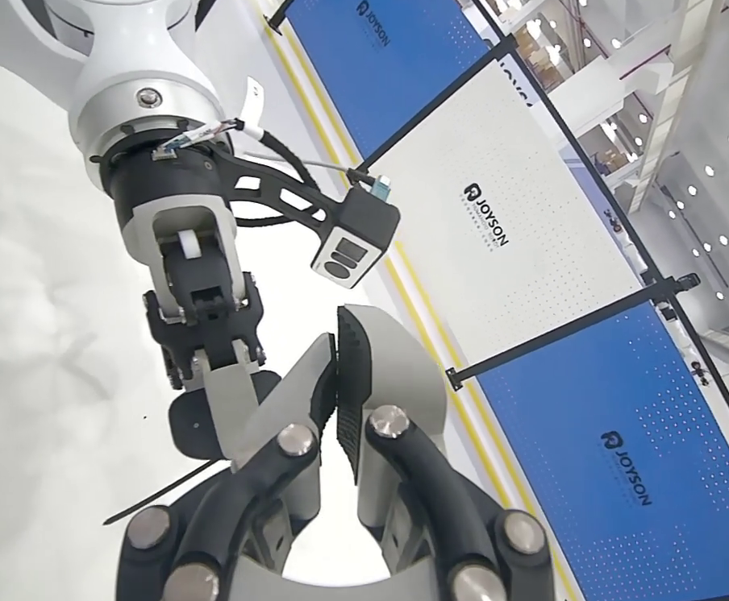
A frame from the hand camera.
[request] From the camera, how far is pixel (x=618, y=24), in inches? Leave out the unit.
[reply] 183.9
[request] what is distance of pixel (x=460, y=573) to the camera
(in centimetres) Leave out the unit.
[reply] 6.0
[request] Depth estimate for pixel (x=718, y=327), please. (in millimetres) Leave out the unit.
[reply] 5717
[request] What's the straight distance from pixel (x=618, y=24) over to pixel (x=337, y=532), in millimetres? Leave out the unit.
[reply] 6368
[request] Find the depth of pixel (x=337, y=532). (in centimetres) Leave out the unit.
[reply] 40.1
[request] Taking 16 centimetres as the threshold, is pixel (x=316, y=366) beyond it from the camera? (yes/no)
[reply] No.
